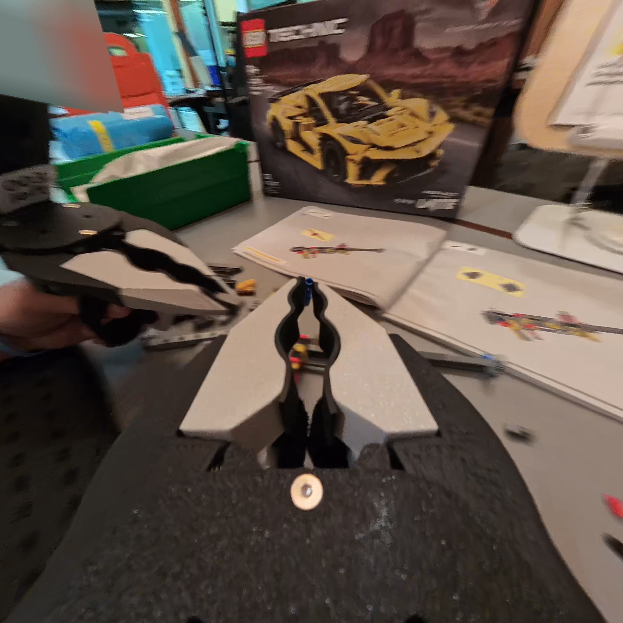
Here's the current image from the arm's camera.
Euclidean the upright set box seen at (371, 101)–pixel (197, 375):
461 millimeters.
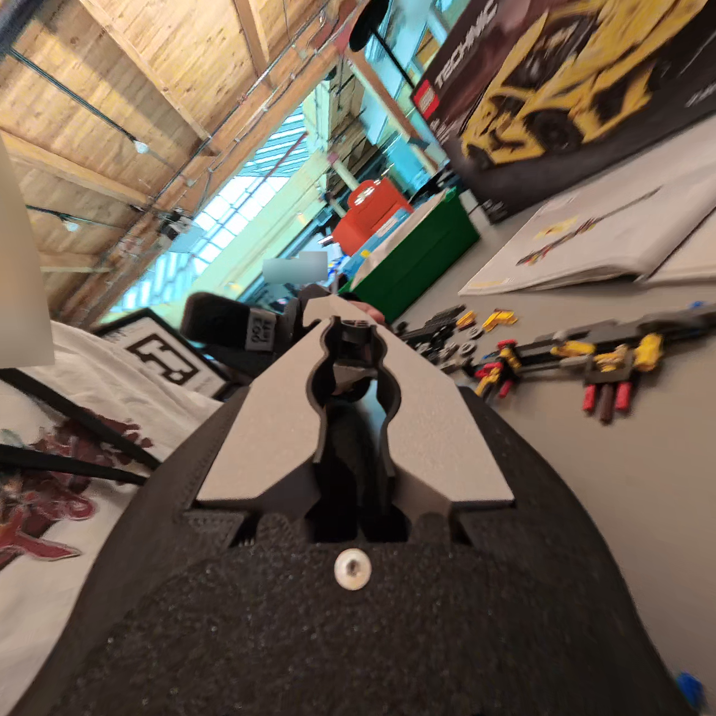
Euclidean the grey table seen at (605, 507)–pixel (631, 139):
447 millimeters.
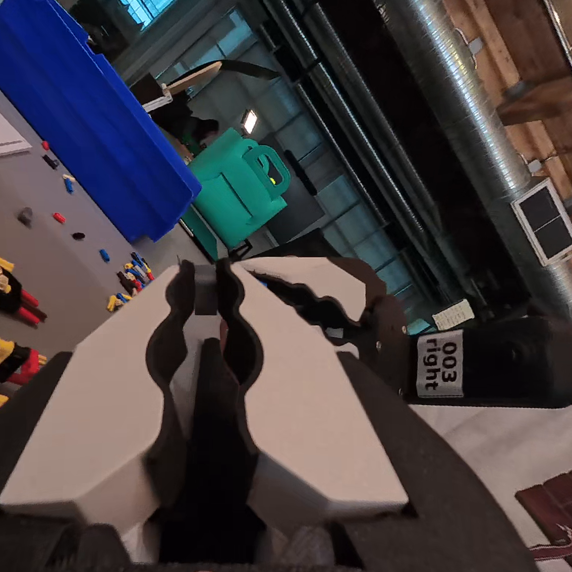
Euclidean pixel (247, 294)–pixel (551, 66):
4571 millimeters.
